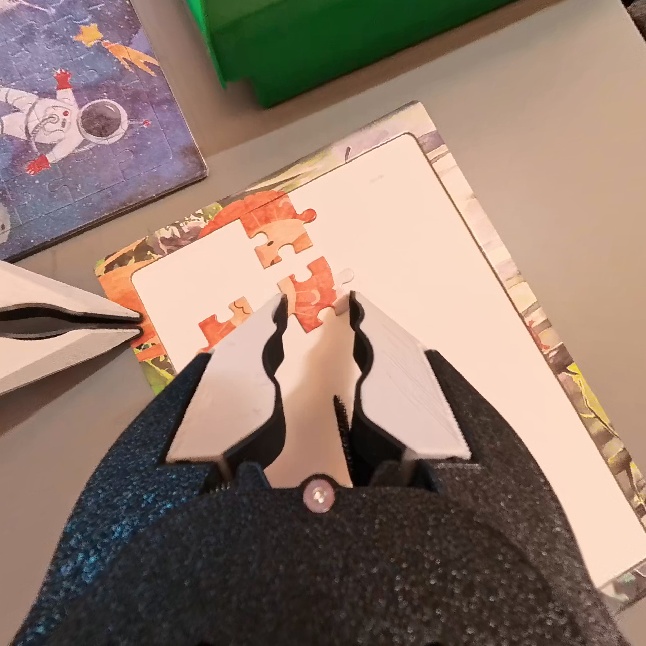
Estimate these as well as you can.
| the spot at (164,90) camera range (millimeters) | 161 |
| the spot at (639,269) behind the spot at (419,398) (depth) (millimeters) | 82 |
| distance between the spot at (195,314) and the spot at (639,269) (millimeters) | 259 |
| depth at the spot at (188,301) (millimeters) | 156 |
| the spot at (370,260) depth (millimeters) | 159 |
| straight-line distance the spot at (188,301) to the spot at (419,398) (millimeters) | 136 |
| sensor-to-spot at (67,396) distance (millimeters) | 152 |
